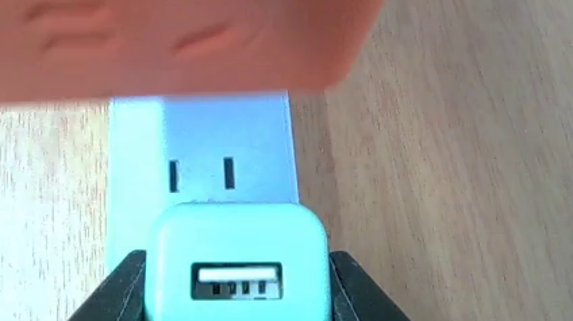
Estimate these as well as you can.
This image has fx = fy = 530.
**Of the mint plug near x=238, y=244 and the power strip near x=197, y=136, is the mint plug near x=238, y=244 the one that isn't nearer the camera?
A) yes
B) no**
B)

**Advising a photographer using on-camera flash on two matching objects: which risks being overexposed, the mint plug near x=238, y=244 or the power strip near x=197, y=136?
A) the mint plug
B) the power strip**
A)

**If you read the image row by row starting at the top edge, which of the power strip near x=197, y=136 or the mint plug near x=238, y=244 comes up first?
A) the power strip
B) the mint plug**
A)

